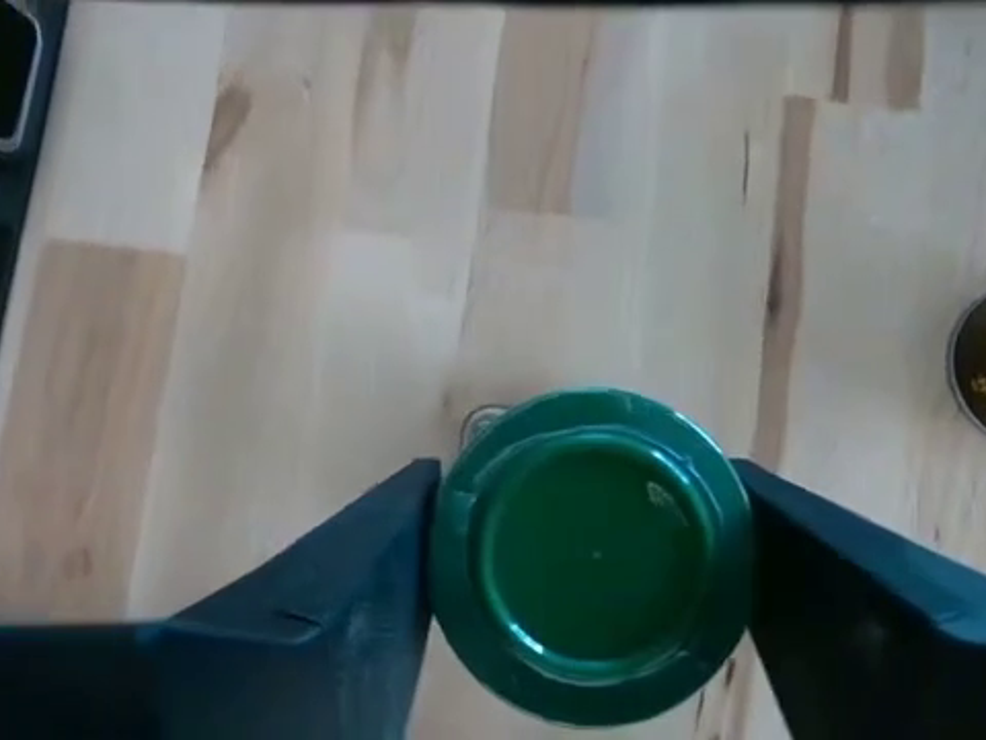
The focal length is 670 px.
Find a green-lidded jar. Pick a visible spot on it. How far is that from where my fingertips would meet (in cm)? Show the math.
Where the fingertips would meet: at (584, 487), depth: about 10.9 cm
Green-lidded jar: at (594, 545), depth: about 8.7 cm
Forward = object depth - fingertip depth = 8.7 - 10.9 = -2.2 cm
Right of the fingertips: about -0.1 cm
Down from the fingertips: about 0.4 cm
Distance = sqrt(forward^2 + right^2 + down^2) = sqrt((-2.2)^2 + (-0.1)^2 + 0.4^2) = 2.2 cm
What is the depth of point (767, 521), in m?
0.087
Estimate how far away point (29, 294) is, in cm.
20.4
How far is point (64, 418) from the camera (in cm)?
20.1
